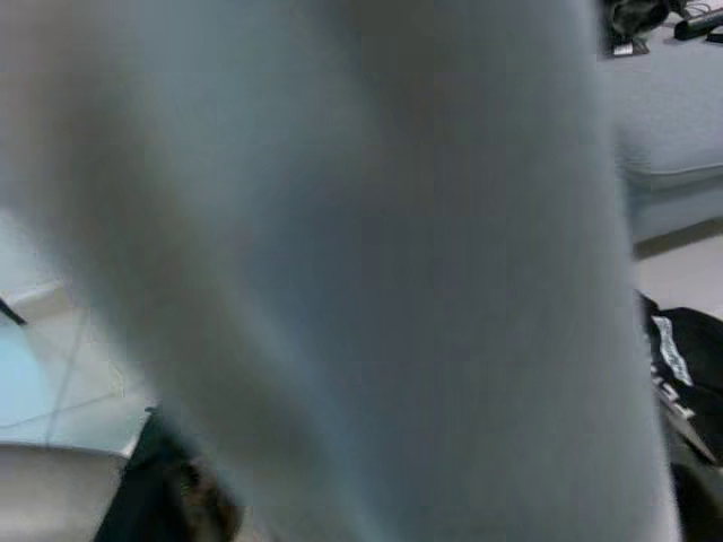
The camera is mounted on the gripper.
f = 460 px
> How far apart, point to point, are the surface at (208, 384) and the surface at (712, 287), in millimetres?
around 1044 millimetres
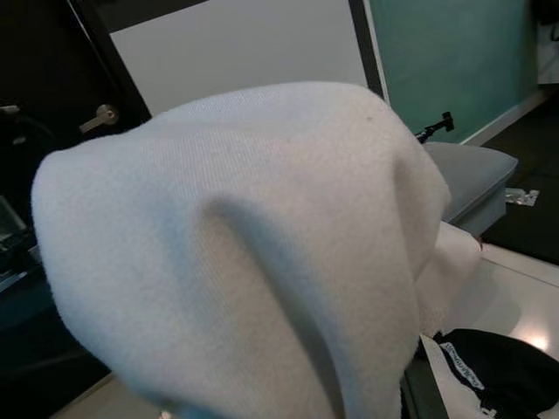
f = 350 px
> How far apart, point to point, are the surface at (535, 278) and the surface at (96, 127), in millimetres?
around 1296 millimetres
